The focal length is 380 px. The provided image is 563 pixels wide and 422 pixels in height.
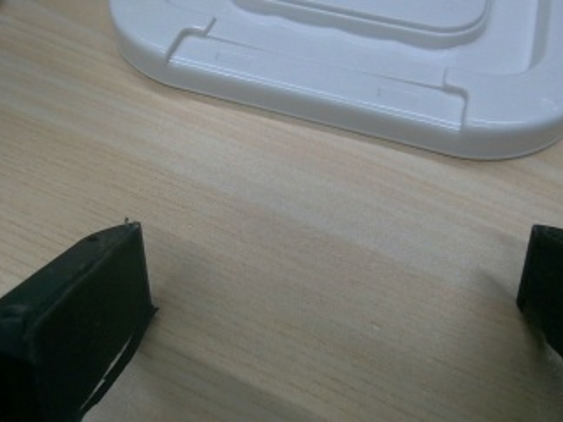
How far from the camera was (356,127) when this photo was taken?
4.64 inches

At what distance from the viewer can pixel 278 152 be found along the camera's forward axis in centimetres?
11.8

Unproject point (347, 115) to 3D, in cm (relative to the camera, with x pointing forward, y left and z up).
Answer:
(11.6, -2.0, 2.9)

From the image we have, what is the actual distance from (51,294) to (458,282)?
0.089 m

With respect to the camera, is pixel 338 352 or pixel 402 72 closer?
pixel 338 352

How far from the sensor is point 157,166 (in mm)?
118

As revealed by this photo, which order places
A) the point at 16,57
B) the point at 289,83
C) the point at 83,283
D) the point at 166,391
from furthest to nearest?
the point at 16,57 > the point at 289,83 > the point at 166,391 > the point at 83,283

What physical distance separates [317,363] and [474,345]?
1.50 inches

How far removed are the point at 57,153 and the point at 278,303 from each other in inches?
3.32

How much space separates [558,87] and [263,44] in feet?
0.304

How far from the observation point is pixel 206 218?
10.9 centimetres

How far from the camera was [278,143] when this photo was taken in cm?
12.0

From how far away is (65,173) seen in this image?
0.389ft

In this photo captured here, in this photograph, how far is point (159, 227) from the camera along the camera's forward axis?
108 millimetres

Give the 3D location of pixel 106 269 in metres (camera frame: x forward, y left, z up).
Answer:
(0.067, 0.030, -0.010)

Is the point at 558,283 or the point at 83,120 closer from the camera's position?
the point at 558,283

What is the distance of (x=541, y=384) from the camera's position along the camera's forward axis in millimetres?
85

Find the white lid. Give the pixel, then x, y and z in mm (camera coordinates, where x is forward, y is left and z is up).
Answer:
(384, 60), at (125, -34, 50)
